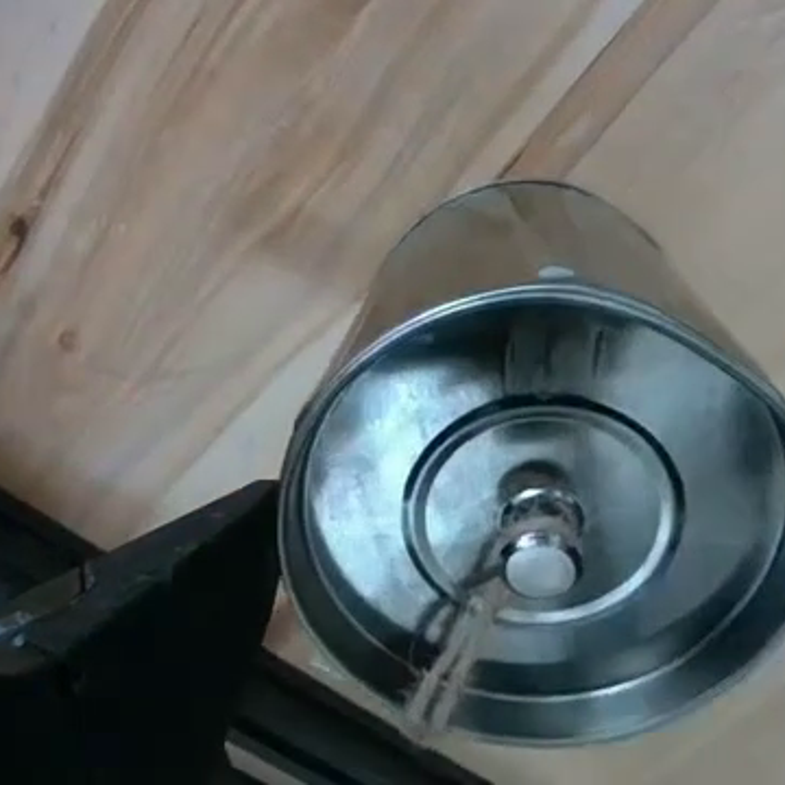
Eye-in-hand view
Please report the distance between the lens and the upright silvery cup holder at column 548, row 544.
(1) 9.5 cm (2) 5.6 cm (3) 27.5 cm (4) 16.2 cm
1
